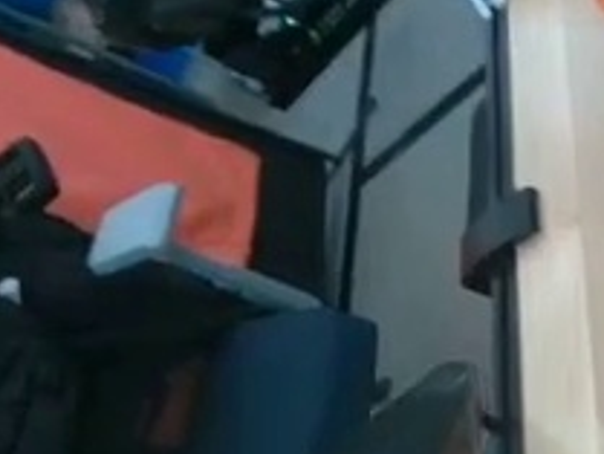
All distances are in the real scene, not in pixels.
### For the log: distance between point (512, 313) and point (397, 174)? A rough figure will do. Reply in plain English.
Somewhere around 2.1 meters.

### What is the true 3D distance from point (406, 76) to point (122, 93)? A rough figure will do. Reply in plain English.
About 0.7 meters.

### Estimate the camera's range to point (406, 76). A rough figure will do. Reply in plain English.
Point (406, 76) sits about 2.6 meters away.

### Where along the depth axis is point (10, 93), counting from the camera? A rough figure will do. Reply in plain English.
Estimated at 2.4 meters.

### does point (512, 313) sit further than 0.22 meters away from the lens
Yes

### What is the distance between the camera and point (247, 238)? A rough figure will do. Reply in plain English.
It's about 2.5 meters away.

